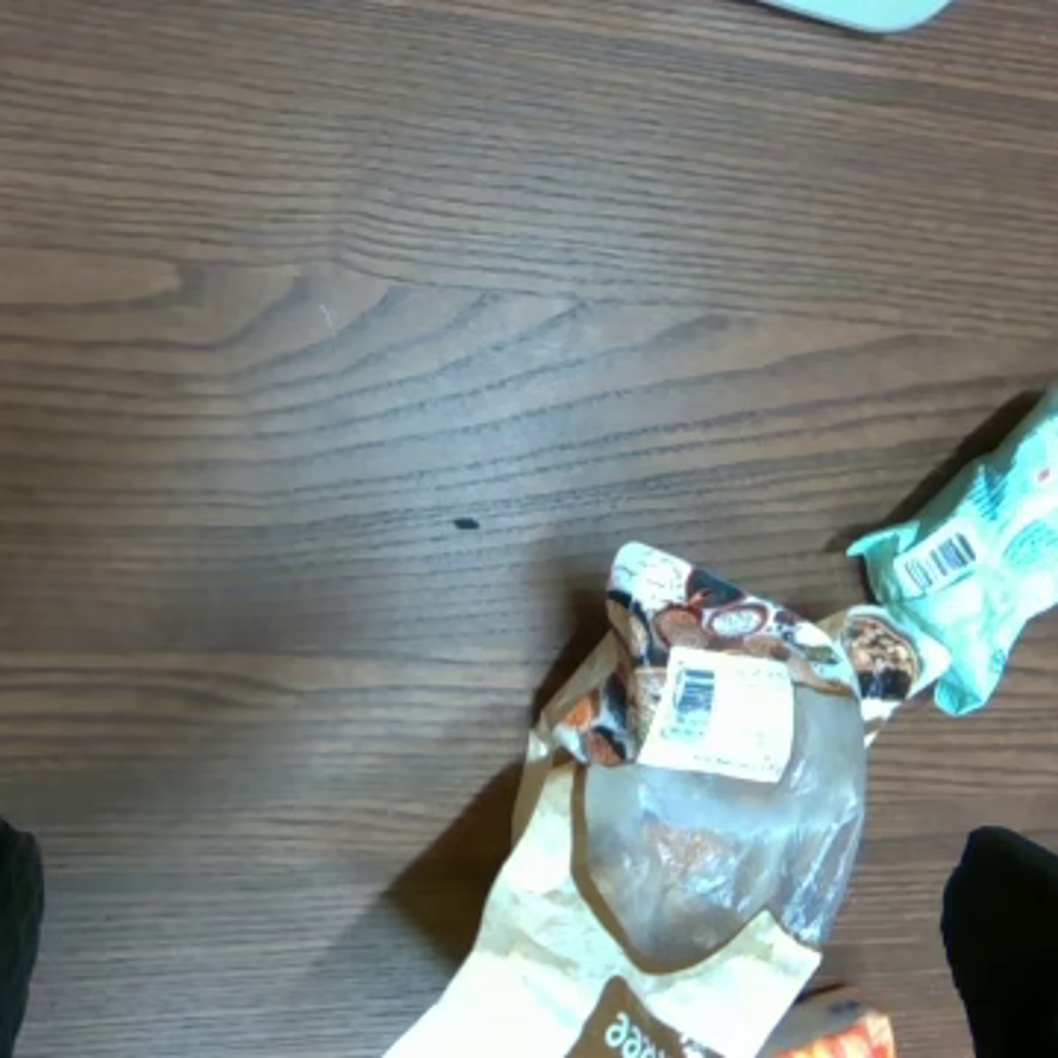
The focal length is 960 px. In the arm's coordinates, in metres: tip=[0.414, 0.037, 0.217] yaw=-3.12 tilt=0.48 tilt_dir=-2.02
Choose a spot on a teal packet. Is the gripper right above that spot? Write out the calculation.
Teal packet: pixel (1033, 530)
Where the gripper would land: (326, 610)
Offset right in the image ≈ 0.247 m
Offset up in the image ≈ 0.028 m
Image right, in the arm's axes = (cos(yaw), sin(yaw)) = (cos(-3.12), sin(-3.12)) = (-1.000, -0.022)
Image up, in the arm's axes = (-sin(yaw), cos(yaw)) = (0.022, -1.000)
Move = offset right × image right + offset up × image up = 0.247 × (-1.000, -0.022) + 0.028 × (0.022, -1.000) = (-0.246, -0.033) m
Goal = tip + move = (0.414, 0.037) + (-0.246, -0.033) = (0.168, 0.004) m
Length of the move = √((-0.246)² + (-0.033)²) = 0.248 m
Lined up (within 0.02 m)? 0.248 ≥ 0.02, so no
